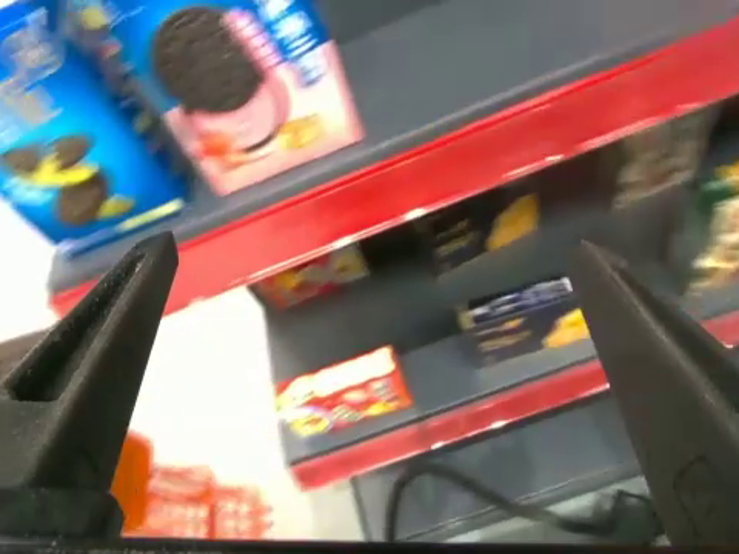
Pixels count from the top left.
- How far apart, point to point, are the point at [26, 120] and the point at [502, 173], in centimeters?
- 22.1 cm
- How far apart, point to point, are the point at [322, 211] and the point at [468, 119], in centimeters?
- 8.5 cm
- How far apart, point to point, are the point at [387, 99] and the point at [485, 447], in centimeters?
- 74.2 cm
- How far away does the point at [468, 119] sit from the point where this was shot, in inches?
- 10.0 in
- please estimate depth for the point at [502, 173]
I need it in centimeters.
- 26.5 cm
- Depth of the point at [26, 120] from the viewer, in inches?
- 8.0 in
